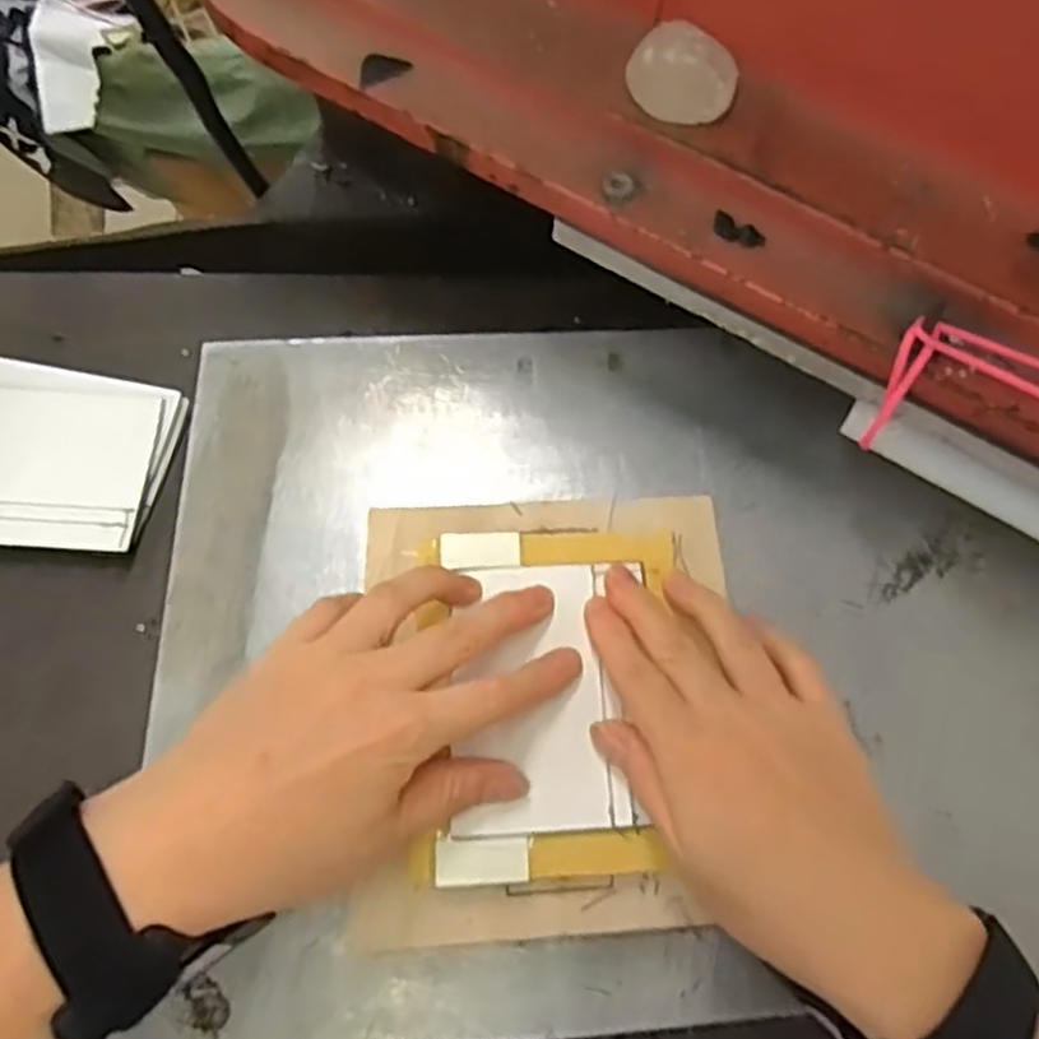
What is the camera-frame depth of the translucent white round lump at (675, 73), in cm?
38.8
